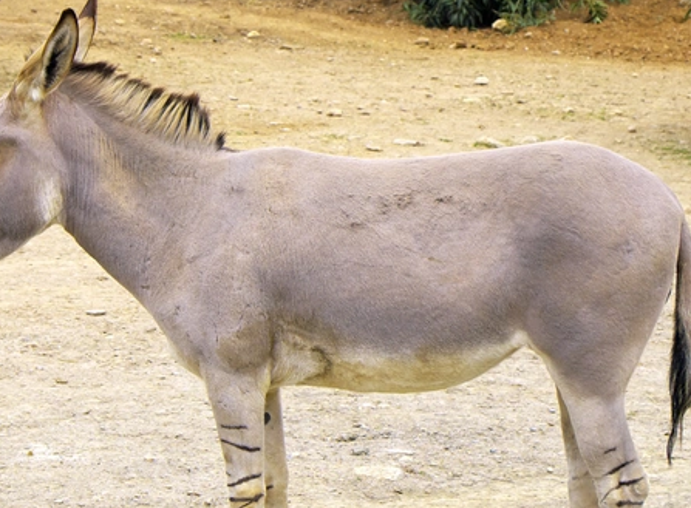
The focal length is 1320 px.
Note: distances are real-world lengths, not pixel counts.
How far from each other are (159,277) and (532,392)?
3263 mm

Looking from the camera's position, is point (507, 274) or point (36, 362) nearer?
point (507, 274)

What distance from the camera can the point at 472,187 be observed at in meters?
4.49

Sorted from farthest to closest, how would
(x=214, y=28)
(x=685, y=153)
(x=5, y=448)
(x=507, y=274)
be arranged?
(x=214, y=28) > (x=685, y=153) > (x=5, y=448) > (x=507, y=274)

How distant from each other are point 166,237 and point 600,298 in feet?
5.02

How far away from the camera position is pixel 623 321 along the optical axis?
4.29m

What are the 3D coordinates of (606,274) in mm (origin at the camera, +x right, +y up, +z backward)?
(845, -65, -4281)

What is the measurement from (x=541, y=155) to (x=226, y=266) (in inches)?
44.9

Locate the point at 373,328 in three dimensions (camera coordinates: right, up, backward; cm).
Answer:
(9, -25, -446)

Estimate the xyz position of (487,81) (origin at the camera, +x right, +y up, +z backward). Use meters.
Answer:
(1.82, 2.22, -16.98)

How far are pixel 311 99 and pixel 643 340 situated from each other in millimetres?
11195

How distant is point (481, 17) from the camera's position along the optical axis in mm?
21017

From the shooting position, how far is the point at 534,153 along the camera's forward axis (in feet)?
14.8

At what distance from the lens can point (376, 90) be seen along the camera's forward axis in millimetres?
16164

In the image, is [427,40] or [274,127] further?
[427,40]

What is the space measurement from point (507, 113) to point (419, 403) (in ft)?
27.6

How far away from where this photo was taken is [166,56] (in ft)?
57.2

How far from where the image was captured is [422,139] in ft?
44.0

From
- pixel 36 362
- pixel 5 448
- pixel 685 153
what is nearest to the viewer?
pixel 5 448

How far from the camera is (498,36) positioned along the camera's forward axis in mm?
20134

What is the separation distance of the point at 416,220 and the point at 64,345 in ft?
13.2

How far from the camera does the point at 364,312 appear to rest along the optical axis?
4.46 m

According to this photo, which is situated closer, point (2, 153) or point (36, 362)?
point (2, 153)
